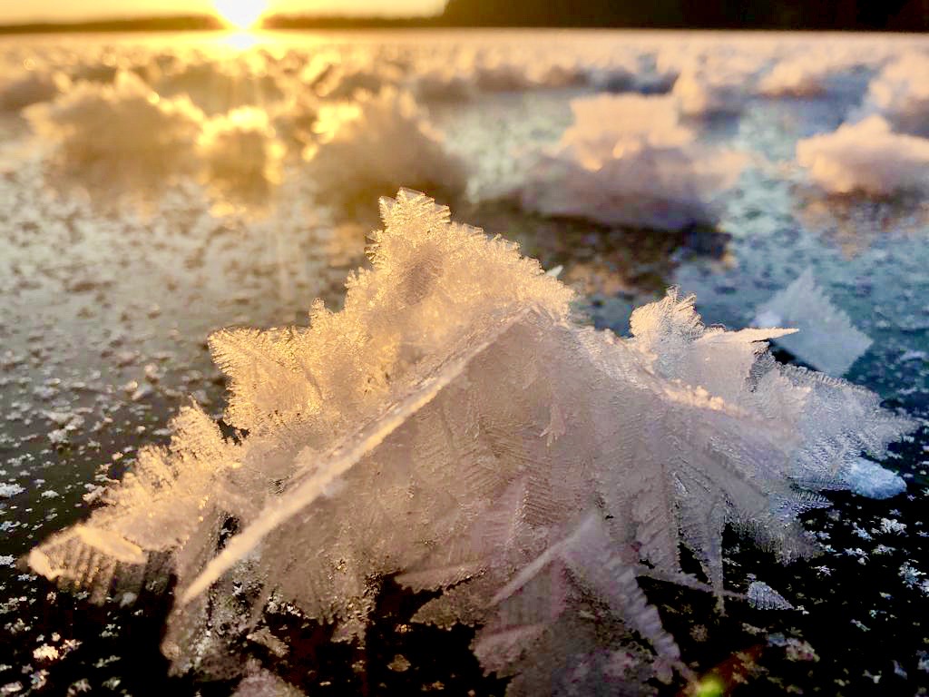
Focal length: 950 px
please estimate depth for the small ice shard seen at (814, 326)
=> approx. 11.0 cm
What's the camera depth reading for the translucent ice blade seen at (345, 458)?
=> approx. 7.4 cm
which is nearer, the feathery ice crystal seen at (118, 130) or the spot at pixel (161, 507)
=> the spot at pixel (161, 507)
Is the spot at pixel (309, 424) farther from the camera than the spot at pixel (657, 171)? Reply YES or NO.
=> NO
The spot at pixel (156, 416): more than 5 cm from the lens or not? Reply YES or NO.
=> YES
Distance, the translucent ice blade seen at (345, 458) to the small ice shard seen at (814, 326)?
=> approx. 6.3 cm
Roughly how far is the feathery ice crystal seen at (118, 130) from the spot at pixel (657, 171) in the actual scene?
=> approx. 14.6 cm
